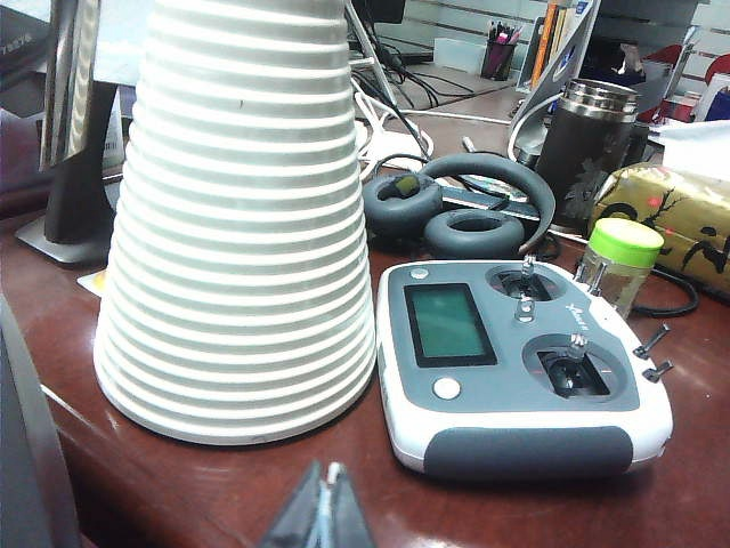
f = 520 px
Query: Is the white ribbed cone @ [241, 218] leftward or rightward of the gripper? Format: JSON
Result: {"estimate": "left"}
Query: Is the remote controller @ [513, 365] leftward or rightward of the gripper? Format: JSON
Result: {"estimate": "right"}
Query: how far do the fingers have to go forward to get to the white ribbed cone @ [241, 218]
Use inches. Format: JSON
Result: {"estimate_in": 5.9}
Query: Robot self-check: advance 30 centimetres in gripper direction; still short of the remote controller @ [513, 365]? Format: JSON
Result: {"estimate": false}
